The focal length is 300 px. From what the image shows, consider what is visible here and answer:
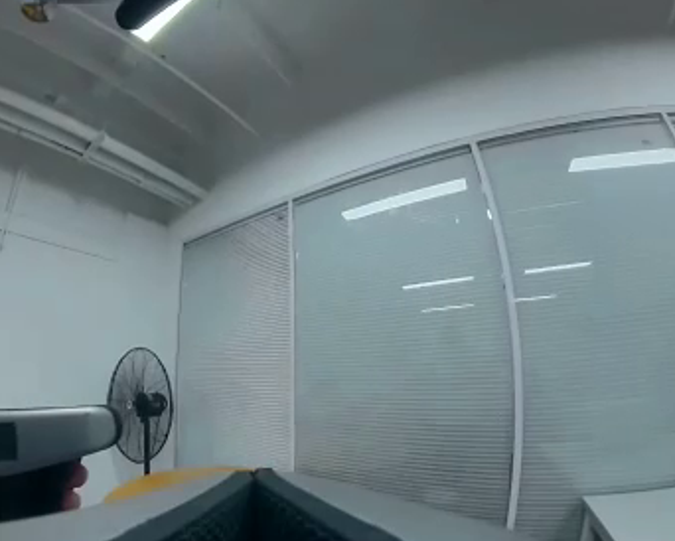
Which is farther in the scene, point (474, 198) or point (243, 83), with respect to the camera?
point (243, 83)

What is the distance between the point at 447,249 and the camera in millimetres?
1453

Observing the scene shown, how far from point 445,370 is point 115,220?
2.382 metres

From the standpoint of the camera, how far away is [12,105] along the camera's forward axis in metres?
0.969

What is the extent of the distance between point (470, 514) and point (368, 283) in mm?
1173

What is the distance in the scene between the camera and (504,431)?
112.6cm

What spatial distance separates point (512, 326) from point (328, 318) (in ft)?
2.823

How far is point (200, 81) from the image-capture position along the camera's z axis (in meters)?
2.090

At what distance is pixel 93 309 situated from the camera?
1.563m

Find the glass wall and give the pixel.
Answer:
(498,340)

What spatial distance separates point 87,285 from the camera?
156.6 centimetres

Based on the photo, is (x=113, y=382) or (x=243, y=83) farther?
(x=243, y=83)

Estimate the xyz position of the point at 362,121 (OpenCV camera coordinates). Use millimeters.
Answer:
(180, -919, 1860)

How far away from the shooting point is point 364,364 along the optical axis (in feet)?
4.730

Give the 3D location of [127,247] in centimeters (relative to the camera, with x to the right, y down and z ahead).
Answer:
(-156.7, -23.4, 192.2)

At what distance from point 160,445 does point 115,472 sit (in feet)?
1.355

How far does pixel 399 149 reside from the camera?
1703 millimetres

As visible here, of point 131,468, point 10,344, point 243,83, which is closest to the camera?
point 10,344
